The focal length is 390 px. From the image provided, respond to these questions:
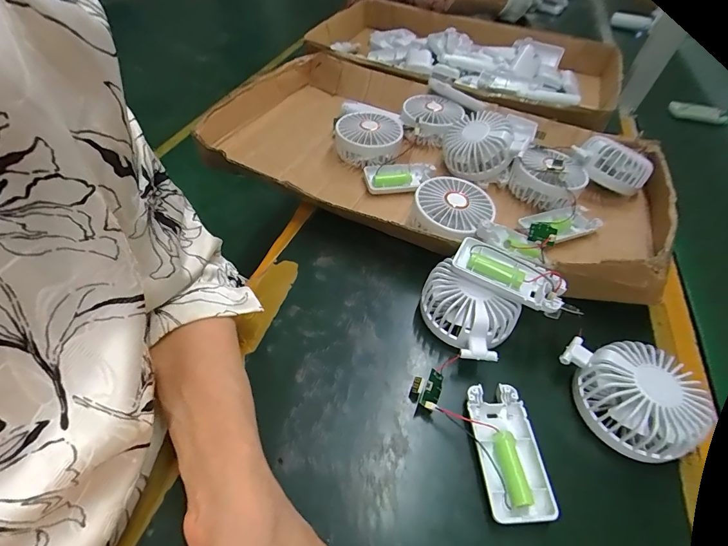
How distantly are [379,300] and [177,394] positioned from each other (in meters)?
0.194

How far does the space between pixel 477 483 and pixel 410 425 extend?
0.061m

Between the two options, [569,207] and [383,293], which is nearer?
[383,293]

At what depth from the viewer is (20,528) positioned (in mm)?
166

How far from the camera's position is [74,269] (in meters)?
0.178

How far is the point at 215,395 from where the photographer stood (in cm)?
23.8

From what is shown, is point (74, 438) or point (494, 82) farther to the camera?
point (494, 82)

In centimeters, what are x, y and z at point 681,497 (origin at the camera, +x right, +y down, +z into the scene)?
(23.3, 16.4, 28.2)

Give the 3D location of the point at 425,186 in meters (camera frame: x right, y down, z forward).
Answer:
(0.068, -0.096, 0.426)

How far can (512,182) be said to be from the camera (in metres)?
0.484

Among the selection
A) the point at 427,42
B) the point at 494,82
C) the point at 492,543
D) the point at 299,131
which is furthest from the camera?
the point at 427,42

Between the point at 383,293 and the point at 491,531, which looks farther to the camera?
the point at 383,293

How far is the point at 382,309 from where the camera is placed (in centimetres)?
37.2

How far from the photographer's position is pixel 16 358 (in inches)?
6.46

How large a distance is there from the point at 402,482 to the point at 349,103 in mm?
499

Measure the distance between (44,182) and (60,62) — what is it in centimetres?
5.0

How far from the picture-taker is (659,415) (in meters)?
0.282

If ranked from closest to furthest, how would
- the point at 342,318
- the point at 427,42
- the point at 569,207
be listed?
the point at 342,318, the point at 569,207, the point at 427,42

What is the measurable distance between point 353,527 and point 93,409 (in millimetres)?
172

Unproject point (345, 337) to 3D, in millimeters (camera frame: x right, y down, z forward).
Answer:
(-16, 58, 348)

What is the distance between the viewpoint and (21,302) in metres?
0.161

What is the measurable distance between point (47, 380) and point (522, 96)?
0.653 m

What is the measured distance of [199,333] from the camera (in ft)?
0.878
